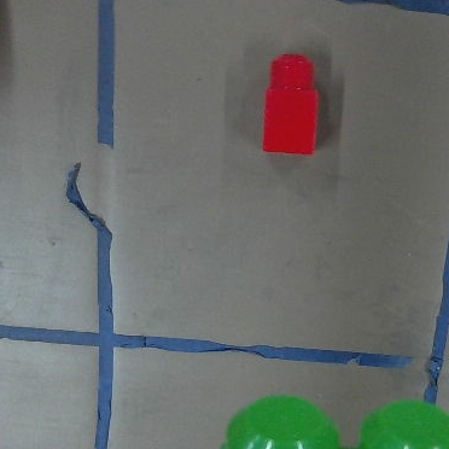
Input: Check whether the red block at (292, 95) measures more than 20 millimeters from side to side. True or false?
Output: true
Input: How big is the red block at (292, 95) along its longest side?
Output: 57 millimeters
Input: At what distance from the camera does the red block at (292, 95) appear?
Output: 329 millimeters
